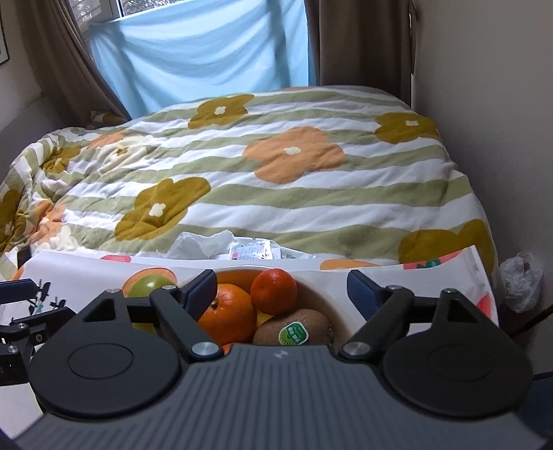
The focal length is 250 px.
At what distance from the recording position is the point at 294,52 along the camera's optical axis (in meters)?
1.210

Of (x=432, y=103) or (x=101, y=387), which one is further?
(x=432, y=103)

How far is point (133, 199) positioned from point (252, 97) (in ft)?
2.110

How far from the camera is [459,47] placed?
597 mm

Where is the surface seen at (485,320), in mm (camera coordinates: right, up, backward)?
(68, -36, -60)

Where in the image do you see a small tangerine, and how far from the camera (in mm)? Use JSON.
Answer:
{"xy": [274, 290], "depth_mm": 194}

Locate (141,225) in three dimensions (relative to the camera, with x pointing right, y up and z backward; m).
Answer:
(-0.372, -0.035, -0.622)

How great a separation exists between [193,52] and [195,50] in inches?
0.68

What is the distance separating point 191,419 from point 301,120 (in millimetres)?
895

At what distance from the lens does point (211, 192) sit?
2.117 ft

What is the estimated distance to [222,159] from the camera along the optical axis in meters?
0.747

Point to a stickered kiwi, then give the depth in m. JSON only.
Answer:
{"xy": [294, 327], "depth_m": 0.176}

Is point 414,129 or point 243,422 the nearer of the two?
point 243,422

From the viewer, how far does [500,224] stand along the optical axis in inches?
22.77

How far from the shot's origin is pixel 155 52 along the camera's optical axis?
3.787 ft

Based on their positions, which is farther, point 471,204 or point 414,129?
point 414,129

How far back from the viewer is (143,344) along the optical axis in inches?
2.08

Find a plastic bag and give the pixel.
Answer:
(521,280)

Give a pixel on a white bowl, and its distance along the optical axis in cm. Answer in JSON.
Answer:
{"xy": [319, 289], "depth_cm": 20.8}

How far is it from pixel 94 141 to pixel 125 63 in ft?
1.907

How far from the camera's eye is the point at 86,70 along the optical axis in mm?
1051
